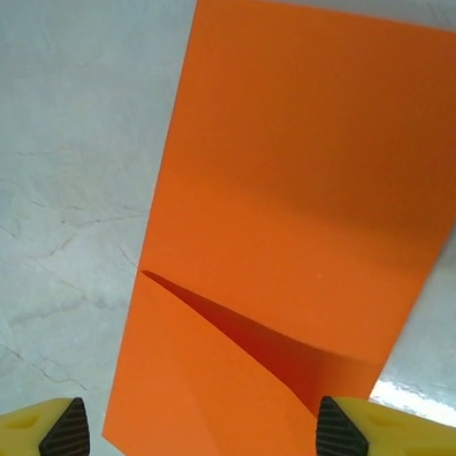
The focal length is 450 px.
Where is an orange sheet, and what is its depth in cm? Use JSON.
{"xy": [332, 134], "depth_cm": 13.5}
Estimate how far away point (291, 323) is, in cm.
15.4
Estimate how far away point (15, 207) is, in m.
0.224
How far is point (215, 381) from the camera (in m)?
0.170
